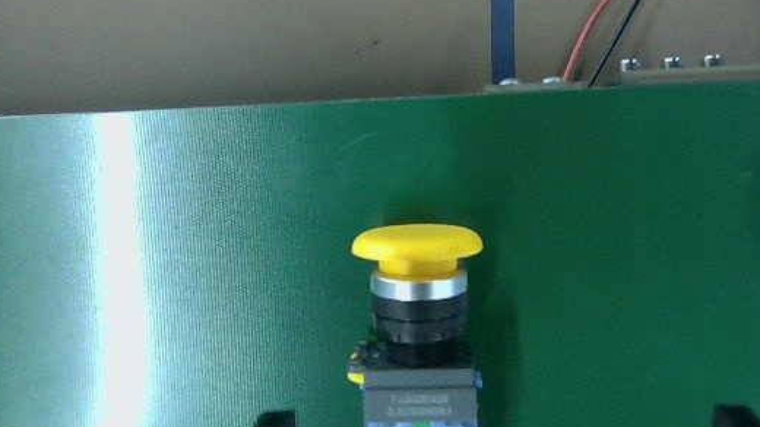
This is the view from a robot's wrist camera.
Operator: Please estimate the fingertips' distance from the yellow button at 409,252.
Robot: 6.7 centimeters
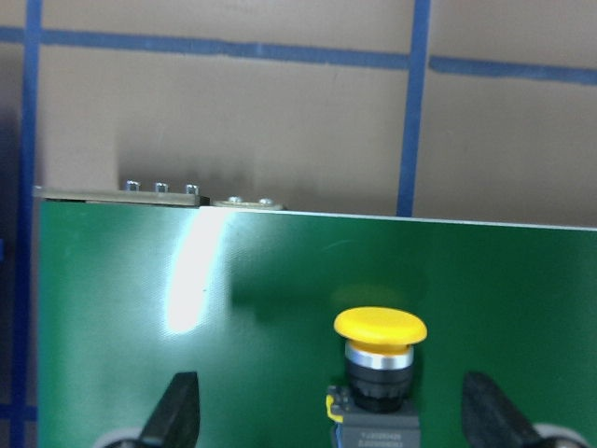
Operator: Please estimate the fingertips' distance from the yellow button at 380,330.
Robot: 4.5 centimeters
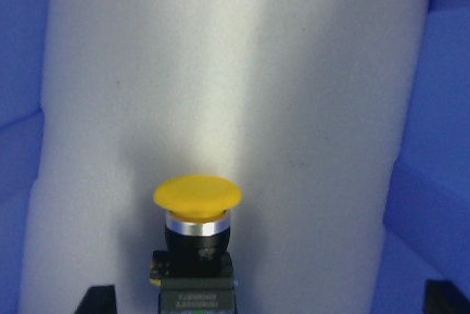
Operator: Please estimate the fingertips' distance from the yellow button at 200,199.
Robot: 7.0 centimeters
